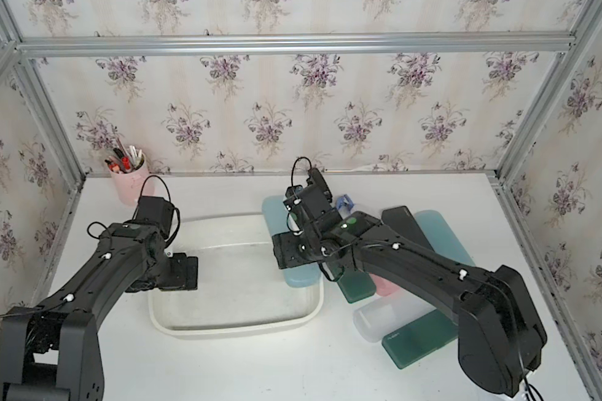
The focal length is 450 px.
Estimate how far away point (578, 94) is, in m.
0.993
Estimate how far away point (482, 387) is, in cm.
54.3
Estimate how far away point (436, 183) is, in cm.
122.9
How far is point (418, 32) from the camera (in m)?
0.976
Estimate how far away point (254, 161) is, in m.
1.236
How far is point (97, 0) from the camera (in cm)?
91.0
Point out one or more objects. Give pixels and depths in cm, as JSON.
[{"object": "pens in cup", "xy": [119, 161], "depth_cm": 109.6}, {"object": "dark green pencil case front", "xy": [407, 345], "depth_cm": 90.9}]
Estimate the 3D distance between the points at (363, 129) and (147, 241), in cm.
72.7
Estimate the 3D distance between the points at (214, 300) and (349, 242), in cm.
44.5
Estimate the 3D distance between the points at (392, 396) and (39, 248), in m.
0.872
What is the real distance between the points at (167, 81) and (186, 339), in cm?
58.8
